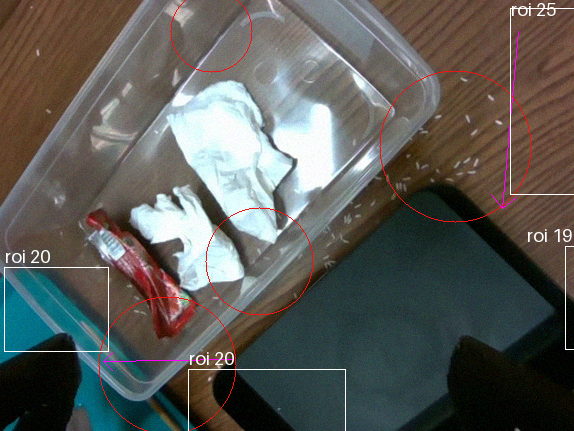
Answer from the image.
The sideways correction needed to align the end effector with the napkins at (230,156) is 1.1 inches to the left.
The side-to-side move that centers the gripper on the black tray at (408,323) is 5.0 inches to the right.
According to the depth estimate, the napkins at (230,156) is 12.9 inches from the camera.
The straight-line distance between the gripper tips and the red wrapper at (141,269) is 11.6 inches.
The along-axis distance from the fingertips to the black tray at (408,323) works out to 7.7 inches.
